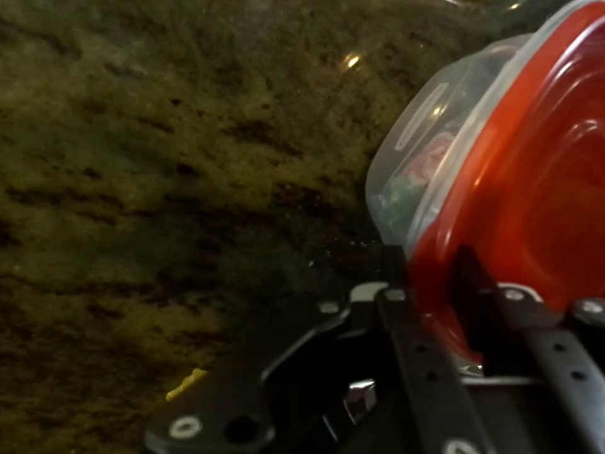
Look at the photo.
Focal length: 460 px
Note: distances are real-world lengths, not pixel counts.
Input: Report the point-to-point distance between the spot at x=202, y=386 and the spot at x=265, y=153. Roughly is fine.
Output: About 168 mm, straight-line.
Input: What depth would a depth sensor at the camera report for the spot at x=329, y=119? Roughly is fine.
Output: About 248 mm.
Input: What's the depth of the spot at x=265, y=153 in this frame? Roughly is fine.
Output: It's roughly 246 mm from the lens.
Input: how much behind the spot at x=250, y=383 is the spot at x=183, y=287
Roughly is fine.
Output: Depth difference is 172 mm.
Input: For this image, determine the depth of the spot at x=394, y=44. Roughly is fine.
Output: 240 mm from the camera.
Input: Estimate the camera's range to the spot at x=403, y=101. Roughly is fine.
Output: Its depth is about 254 mm.
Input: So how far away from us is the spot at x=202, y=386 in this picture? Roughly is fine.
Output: 93 mm, roughly.
